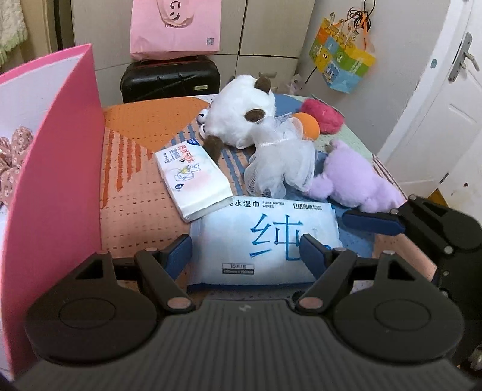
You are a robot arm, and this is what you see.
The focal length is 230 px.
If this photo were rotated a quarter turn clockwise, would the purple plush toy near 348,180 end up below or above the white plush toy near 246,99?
below
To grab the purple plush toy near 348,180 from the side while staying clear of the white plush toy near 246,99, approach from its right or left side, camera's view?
right
